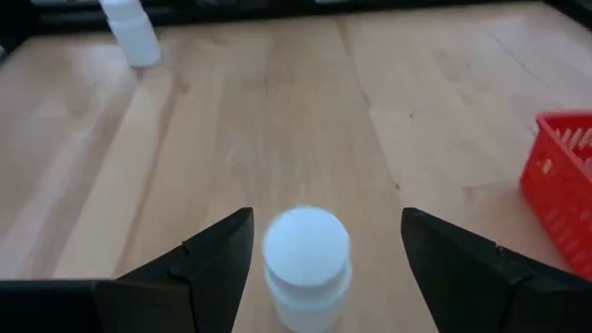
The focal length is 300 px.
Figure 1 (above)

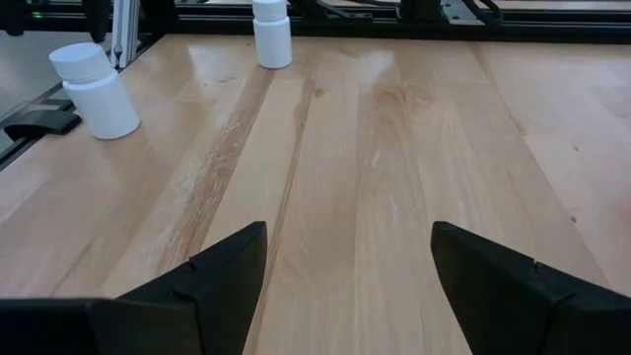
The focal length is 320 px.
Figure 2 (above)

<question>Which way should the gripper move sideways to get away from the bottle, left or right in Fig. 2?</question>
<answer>right</answer>
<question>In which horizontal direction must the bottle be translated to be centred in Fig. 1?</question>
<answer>right</answer>
